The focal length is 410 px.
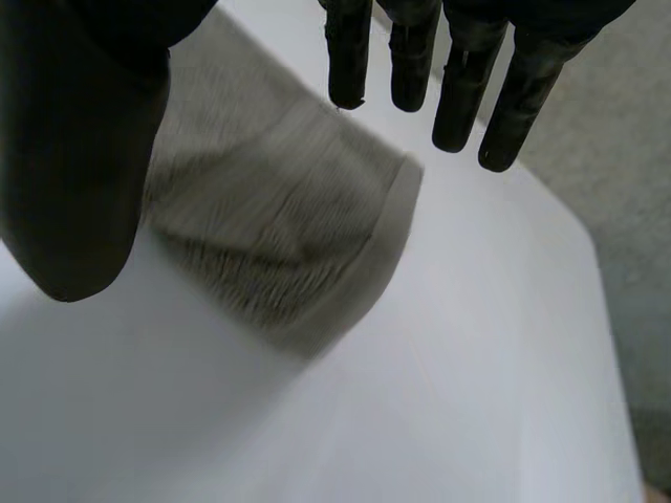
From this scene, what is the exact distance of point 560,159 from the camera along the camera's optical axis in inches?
24.01

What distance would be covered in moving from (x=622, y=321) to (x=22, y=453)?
81.4 cm

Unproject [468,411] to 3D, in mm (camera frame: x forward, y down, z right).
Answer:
(229, 91, 76)

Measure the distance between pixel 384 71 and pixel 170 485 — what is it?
1.793 feet

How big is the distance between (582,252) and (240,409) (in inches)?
21.18

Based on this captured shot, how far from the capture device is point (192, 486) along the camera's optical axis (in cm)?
13.5

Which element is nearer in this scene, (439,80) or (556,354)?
(556,354)

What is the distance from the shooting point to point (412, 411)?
0.668ft

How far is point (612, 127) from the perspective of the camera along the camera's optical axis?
564 mm

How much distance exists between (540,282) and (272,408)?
0.32 m

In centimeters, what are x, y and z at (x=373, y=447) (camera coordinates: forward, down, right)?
(18.0, 8.8, 1.8)

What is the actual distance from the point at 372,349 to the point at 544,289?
25.4cm

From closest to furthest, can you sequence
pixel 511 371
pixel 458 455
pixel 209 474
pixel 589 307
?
pixel 209 474 → pixel 458 455 → pixel 511 371 → pixel 589 307

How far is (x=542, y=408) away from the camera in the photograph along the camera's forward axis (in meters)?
0.28

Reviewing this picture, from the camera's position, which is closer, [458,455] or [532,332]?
[458,455]

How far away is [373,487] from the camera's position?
0.559 feet

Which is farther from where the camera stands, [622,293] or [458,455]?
[622,293]

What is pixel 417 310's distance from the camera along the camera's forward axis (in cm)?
24.9

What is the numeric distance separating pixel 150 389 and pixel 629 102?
25.82 inches

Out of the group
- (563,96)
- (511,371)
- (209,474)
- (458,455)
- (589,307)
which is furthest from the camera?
(563,96)

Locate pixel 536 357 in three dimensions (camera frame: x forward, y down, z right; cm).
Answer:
(30.8, 8.2, 15.3)

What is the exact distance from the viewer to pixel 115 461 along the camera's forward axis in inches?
5.02

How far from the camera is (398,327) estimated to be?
0.759 feet
